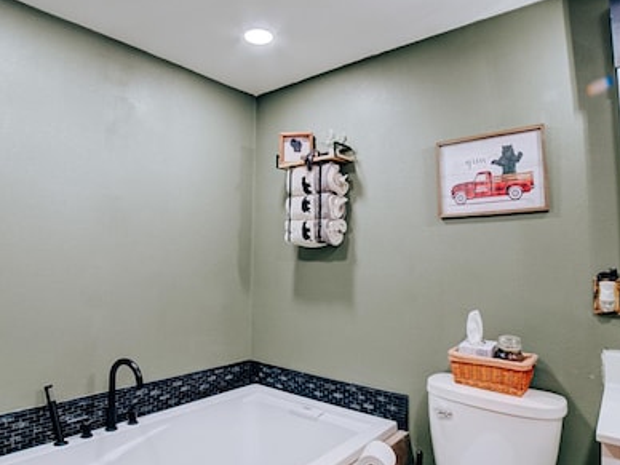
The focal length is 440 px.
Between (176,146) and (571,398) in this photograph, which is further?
(176,146)

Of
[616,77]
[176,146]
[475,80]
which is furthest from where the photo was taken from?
[176,146]

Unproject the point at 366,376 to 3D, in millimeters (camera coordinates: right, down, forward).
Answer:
(295, 759, 2362)

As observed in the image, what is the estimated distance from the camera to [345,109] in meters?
2.52

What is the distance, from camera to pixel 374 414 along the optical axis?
2307 millimetres

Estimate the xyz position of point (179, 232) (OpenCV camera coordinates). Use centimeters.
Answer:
(-75, 0, 248)

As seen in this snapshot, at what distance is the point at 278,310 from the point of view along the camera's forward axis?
2754 mm

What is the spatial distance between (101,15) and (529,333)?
236 cm

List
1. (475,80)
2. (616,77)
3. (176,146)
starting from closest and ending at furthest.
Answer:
1. (616,77)
2. (475,80)
3. (176,146)

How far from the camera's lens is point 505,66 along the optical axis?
2012 mm

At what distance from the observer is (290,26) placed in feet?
6.83

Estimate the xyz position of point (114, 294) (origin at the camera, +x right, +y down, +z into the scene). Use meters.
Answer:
(-0.97, 0.31, 2.15)

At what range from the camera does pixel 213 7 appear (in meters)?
1.92

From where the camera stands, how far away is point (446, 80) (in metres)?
2.18

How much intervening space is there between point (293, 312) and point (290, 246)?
401 mm

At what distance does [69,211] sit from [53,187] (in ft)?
0.42

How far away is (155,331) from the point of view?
91.7 inches

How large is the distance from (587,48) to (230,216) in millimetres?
2012

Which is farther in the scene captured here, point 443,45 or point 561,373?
point 443,45

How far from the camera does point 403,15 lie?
6.57 ft

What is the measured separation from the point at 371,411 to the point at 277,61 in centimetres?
196

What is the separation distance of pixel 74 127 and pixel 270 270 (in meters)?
1.38

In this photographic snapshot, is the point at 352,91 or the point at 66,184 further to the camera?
the point at 352,91
